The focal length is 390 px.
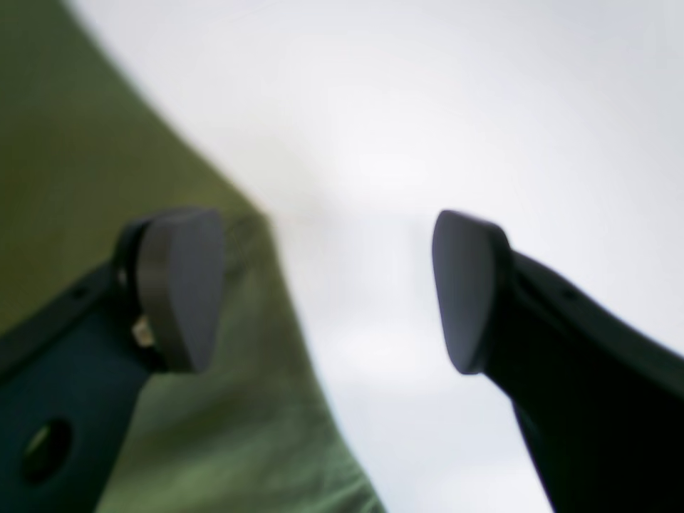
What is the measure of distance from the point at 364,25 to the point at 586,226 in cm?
13.6

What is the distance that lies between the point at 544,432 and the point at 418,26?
7.10 inches

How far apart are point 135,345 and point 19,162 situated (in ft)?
0.455

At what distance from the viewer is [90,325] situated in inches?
2.61

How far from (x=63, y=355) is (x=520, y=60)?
21.0 centimetres

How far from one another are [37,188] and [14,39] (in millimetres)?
69

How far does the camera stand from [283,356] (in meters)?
0.160

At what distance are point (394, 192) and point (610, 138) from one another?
10.3 cm

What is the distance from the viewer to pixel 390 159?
0.582 ft

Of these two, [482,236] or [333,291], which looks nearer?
[482,236]

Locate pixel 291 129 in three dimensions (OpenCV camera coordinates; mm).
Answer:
(-23, -58, 177)

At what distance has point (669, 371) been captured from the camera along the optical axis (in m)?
0.055

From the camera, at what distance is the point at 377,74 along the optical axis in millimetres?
181

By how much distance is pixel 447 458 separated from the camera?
15.0 centimetres

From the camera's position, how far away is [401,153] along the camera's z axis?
0.178m

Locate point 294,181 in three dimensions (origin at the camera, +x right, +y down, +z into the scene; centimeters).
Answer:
(-2.2, -3.4, 17.6)

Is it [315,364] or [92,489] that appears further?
[315,364]

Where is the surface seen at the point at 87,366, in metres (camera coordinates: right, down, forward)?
(-0.044, 0.019, 0.066)

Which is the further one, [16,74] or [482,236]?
[16,74]

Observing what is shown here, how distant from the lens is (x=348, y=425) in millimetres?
154

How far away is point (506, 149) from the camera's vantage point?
17.9 centimetres
